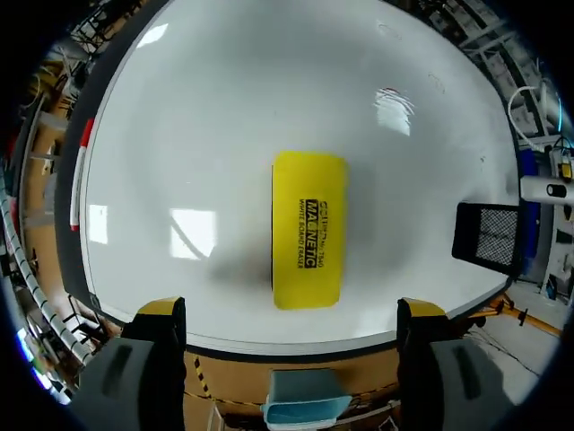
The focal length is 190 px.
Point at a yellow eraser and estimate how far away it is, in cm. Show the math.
Location: (309, 180)
Endpoints: (272, 230), (344, 231)
Size in pixels = sqrt((344 - 272)^2 + (231 - 230)^2) = 72 px
Physical size ≈ 4.8 cm
Distance from the camera = focal length * physical size / size in pixels = 190 * 4.8 / 72 = 12.7 cm
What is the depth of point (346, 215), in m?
0.152
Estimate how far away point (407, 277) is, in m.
0.166
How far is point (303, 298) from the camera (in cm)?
12.4
